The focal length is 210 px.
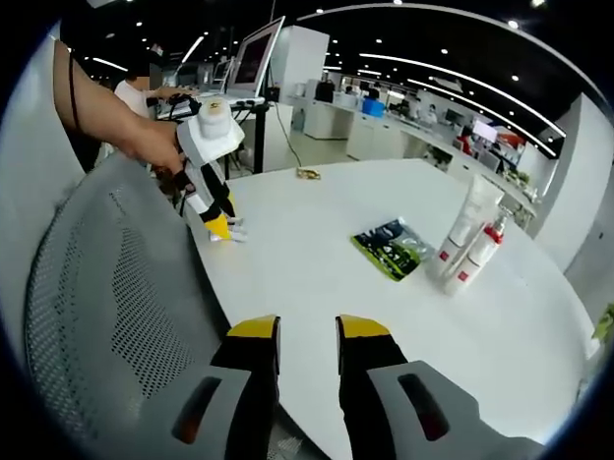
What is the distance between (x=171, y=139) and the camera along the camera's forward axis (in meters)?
0.198

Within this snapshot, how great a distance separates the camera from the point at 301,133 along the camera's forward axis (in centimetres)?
374.1

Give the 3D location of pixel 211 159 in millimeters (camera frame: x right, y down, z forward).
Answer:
(-116, -85, 223)

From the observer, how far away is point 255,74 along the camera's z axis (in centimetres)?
41.2

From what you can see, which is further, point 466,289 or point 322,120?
point 322,120

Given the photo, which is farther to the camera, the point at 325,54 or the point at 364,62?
the point at 364,62

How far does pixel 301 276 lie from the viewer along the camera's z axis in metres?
0.285

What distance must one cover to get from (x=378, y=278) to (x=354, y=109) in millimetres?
3243

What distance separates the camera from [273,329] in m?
0.092

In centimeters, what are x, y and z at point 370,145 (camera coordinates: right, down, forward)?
(90.6, -119.9, 270.5)

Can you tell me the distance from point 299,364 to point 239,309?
9.6cm

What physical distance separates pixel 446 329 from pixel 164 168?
1.479ft

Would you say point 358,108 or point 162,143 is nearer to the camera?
point 162,143

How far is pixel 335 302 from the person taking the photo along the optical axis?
0.852 feet

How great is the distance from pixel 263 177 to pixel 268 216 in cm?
16.5

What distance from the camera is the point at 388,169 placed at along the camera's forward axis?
720 millimetres

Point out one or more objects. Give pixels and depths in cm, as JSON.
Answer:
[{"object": "tall white tube", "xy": [472, 216], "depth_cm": 24.9}]

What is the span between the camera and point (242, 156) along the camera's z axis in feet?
6.541
